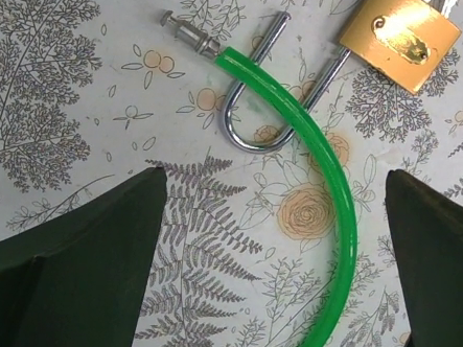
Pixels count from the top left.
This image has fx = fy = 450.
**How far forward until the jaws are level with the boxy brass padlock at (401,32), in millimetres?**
Along the gripper's pointing direction, the boxy brass padlock at (401,32) lies ahead of the fingertips by 115 mm.

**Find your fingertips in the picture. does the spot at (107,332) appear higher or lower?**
The spot at (107,332) is lower in the picture.

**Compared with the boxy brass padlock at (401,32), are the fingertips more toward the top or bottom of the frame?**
The fingertips are nearer the bottom of the frame than the boxy brass padlock at (401,32).

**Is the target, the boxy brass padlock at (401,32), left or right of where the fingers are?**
In this image, the boxy brass padlock at (401,32) sits on the gripper's right.

